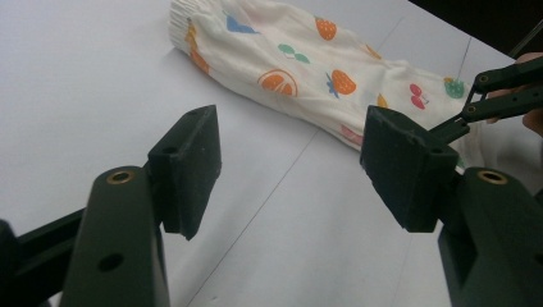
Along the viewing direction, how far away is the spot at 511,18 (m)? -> about 0.711 metres
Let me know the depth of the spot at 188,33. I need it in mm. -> about 201 millimetres
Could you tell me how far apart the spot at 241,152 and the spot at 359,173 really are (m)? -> about 0.087 metres
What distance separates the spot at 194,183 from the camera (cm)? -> about 8.4 centimetres
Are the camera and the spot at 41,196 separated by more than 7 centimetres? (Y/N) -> Y
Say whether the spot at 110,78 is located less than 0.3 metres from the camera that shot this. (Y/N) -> Y
